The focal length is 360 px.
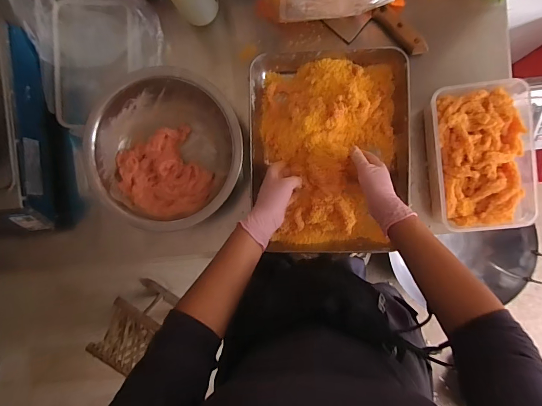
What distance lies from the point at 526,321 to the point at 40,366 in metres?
2.22

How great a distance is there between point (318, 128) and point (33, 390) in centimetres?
199.7

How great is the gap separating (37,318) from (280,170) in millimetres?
1709

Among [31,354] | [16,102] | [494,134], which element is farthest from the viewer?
[31,354]

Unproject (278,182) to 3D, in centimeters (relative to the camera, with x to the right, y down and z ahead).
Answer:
(1.4, -3.5, 60.2)

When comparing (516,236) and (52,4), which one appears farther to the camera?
(516,236)

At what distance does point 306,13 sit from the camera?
603 mm

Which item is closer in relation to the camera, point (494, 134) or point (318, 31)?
point (494, 134)

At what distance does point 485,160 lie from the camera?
57.3 cm

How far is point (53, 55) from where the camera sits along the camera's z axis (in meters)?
0.72

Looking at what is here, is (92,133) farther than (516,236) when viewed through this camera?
No

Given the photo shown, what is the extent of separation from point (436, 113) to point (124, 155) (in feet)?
1.87

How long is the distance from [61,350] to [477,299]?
1.99 meters

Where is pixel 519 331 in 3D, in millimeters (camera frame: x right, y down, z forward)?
(291, 150, 401)

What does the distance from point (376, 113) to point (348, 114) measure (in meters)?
0.06

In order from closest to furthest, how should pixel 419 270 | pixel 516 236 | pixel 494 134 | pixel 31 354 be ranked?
pixel 419 270 → pixel 494 134 → pixel 516 236 → pixel 31 354

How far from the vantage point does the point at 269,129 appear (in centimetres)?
67.3

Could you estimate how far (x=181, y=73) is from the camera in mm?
627

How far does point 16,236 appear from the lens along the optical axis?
5.356 feet

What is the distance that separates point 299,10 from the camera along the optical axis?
23.50 inches

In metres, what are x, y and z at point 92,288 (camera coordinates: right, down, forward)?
(-0.925, 0.448, 1.877)

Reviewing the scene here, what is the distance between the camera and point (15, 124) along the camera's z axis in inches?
24.95

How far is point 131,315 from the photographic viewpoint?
4.193 feet
